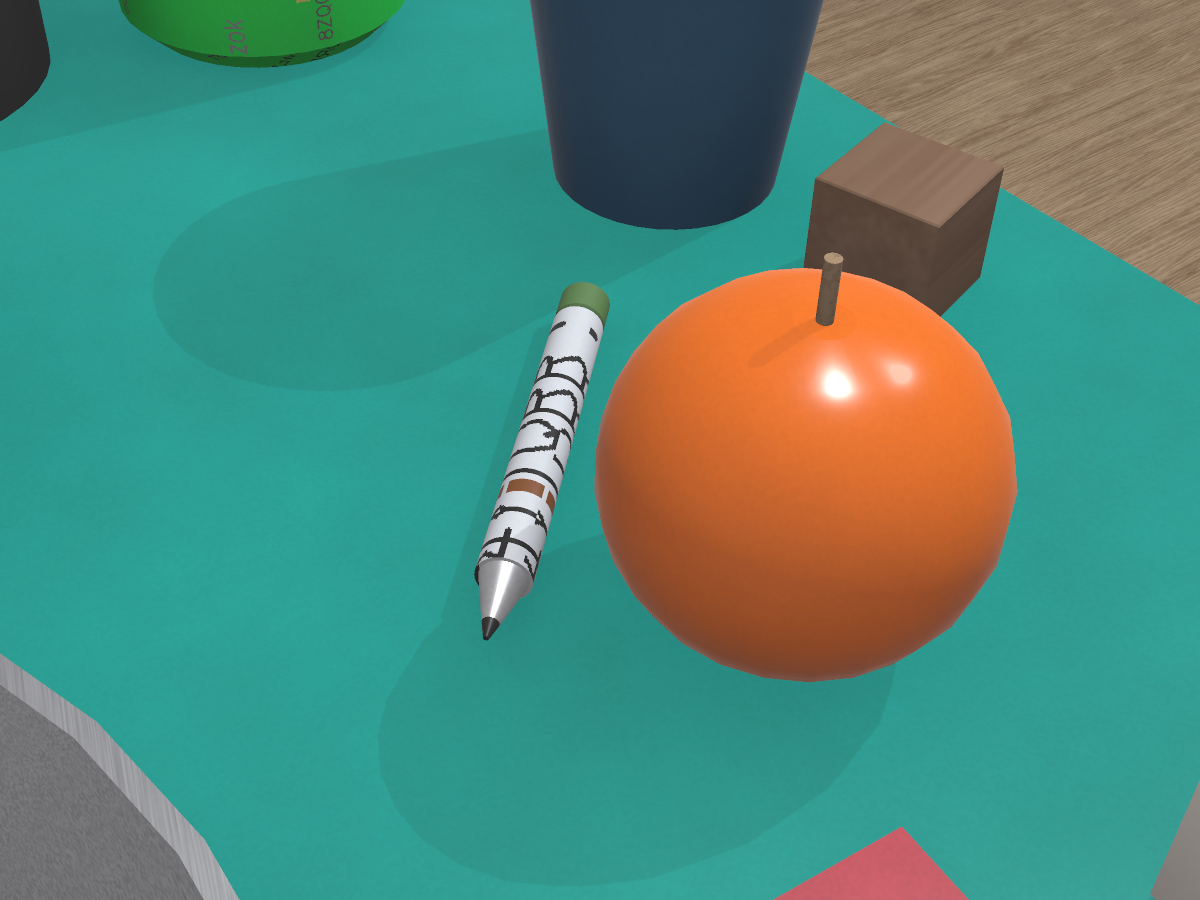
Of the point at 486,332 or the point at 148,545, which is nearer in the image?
the point at 148,545

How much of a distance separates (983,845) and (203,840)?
0.360ft

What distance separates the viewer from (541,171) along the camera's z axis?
0.351m

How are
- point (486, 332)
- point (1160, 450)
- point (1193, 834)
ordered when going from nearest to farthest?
point (1193, 834) → point (1160, 450) → point (486, 332)

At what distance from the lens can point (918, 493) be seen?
0.213 meters

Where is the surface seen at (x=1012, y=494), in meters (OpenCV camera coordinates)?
(0.057, 0.006, 0.230)

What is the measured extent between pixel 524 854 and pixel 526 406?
87mm

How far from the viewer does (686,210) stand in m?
0.332

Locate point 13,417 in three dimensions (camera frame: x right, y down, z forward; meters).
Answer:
(-0.102, -0.006, 0.287)

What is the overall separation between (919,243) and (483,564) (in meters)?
0.103

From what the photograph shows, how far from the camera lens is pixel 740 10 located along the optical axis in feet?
0.979

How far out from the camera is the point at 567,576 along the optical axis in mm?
262

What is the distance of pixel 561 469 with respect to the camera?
27.2 centimetres

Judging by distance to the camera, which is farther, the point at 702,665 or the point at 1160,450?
the point at 1160,450

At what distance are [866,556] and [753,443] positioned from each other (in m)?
0.021

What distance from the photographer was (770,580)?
21.4 centimetres

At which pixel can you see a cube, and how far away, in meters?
(906,215), 0.296 meters

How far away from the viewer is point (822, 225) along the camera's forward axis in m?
0.309
